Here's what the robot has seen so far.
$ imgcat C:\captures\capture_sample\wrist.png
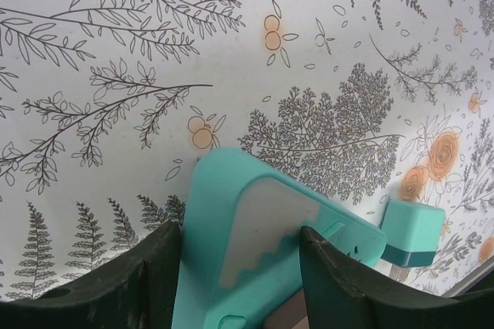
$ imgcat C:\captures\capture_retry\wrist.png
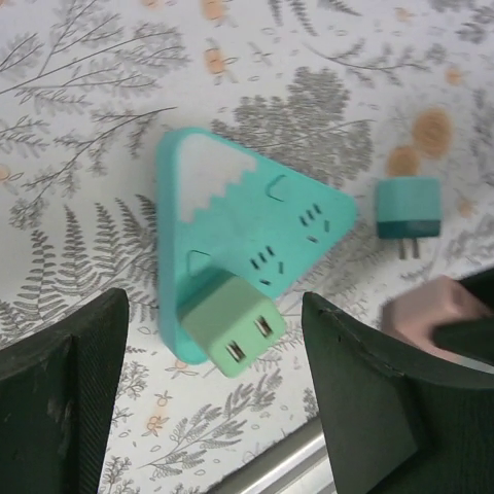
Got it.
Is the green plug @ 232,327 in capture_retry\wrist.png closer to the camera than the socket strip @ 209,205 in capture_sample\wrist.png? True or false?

False.

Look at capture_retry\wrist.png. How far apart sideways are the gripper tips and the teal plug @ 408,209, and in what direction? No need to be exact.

5 inches to the right.

